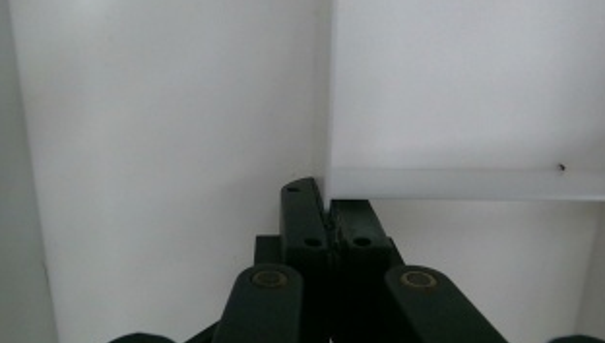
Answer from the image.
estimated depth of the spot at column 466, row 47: 16.6 cm.
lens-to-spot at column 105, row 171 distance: 17.1 cm.
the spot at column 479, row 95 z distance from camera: 17.0 cm.
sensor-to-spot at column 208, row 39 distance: 16.4 cm.
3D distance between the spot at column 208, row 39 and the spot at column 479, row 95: 10.8 cm.
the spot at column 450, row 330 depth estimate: 6.2 cm.
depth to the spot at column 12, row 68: 16.1 cm.
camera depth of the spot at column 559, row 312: 18.6 cm.
